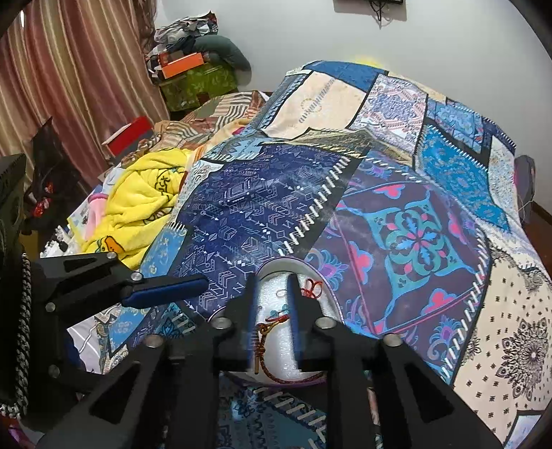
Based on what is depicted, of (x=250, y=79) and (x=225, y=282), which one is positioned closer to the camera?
(x=225, y=282)

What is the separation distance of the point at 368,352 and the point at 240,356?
0.045 metres

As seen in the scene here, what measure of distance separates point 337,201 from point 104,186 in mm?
863

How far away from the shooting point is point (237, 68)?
1347 millimetres

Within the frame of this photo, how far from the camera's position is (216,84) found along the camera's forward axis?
1320 mm

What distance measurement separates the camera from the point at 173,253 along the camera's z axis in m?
0.246

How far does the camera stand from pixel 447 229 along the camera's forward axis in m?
0.186

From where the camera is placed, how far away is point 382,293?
0.174 metres

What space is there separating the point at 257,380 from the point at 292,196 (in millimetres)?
187

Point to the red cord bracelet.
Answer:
(271,324)

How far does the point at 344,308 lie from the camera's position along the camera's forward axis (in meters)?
0.174

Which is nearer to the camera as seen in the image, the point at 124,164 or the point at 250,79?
the point at 124,164

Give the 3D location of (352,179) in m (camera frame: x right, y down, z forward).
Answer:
(0.086, -0.050, 0.233)

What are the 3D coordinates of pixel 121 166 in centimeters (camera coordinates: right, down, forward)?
(-61.3, -23.4, 69.7)

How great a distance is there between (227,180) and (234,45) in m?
1.468

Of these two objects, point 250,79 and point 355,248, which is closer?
point 355,248

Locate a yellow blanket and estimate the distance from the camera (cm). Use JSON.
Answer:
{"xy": [140, 202], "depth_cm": 40.9}

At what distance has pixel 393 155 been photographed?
29.3cm

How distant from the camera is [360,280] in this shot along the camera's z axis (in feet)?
0.608
